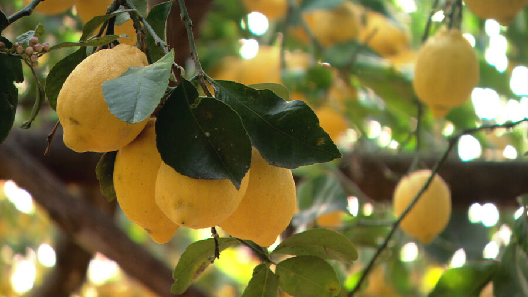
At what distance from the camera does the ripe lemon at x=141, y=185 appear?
approx. 66.1 centimetres
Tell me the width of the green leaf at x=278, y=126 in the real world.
approx. 4.8 centimetres
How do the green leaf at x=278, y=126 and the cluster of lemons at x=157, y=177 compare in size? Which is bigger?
the cluster of lemons
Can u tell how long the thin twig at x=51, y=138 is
approx. 3.1 centimetres
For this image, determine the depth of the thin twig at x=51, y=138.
approx. 73.1 centimetres
